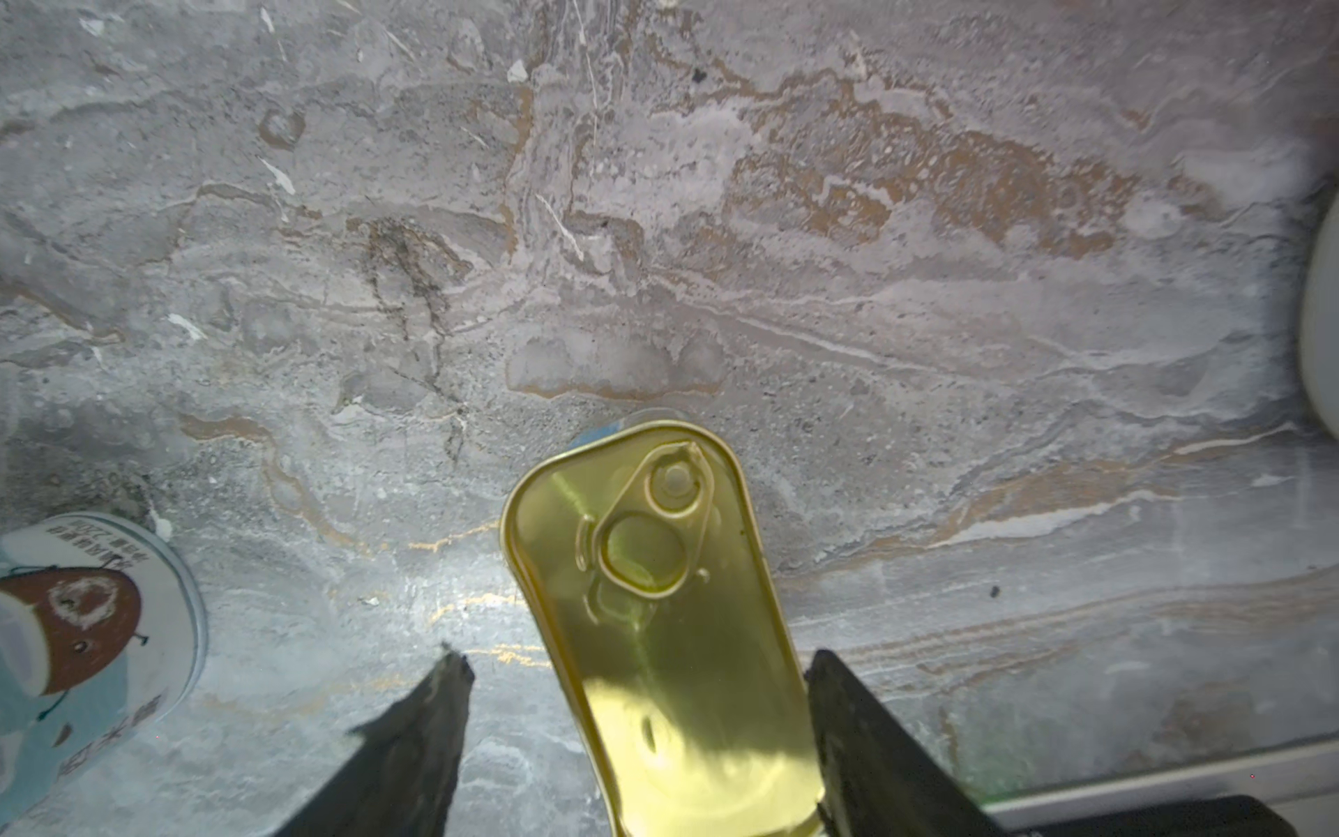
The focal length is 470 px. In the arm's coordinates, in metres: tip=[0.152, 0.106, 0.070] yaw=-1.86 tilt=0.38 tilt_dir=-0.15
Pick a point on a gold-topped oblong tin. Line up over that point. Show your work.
Gold-topped oblong tin: pixel (653, 579)
Going straight down, the gripper lands at: (634, 640)
Offset right in the picture ≈ 0.004 m
Offset up in the picture ≈ 0.014 m
Picture right, in the arm's axes = (cos(yaw), sin(yaw)) = (cos(-1.86), sin(-1.86)) = (-0.285, -0.958)
Picture up, in the arm's axes = (-sin(yaw), cos(yaw)) = (0.958, -0.285)
Move = offset right · picture right + offset up · picture up = 0.004 · (-0.285, -0.958) + 0.014 · (0.958, -0.285) = (0.012, -0.008) m
New position = tip + move = (0.152, 0.106) + (0.012, -0.008) = (0.164, 0.098) m
Length of the move = √(0.012² + (-0.008)²) = 0.014 m
Lined up to begin with (within 0.02 m)? 0.014 < 0.02, so yes
